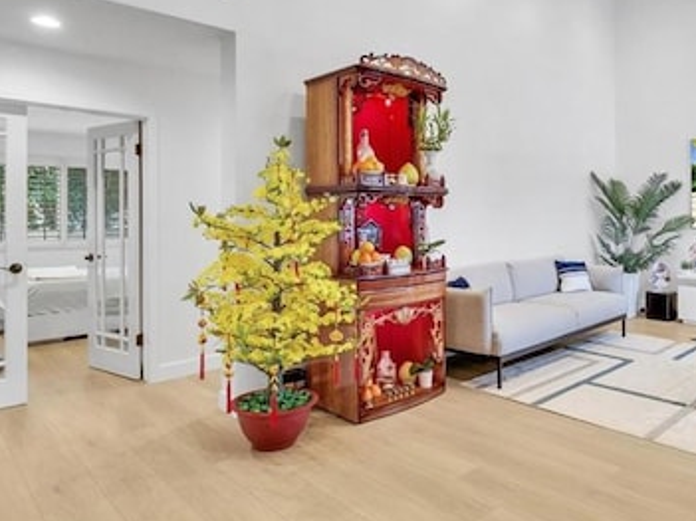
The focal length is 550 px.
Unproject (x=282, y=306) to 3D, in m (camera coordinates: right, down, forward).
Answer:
(-0.35, 0.25, 3.30)

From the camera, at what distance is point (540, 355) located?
5016 mm

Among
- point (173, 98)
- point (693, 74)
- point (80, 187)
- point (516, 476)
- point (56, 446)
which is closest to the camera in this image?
point (516, 476)

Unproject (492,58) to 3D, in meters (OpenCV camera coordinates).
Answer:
(1.51, -2.11, 5.37)

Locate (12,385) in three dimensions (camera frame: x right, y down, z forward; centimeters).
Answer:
(-227, 84, 439)

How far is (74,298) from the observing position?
6.43 m

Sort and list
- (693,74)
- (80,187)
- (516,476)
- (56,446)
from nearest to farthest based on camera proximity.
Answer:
(516,476)
(56,446)
(693,74)
(80,187)

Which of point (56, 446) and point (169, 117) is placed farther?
point (169, 117)

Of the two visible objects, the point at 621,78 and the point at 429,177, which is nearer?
the point at 429,177

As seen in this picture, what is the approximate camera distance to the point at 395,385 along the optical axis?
3921 millimetres

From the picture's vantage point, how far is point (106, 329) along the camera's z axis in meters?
5.26

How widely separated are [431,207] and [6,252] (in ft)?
9.99

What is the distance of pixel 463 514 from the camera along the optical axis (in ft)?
8.17

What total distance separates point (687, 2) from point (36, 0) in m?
6.69

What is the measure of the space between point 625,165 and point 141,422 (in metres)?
6.28

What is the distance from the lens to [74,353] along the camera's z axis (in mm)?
5916

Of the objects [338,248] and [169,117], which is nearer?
[338,248]

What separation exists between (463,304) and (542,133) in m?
2.78

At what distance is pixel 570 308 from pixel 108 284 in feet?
13.4

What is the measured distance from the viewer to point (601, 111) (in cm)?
670

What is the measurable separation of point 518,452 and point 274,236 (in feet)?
6.12

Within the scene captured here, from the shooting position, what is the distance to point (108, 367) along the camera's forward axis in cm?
521

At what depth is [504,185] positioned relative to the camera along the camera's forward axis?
556cm
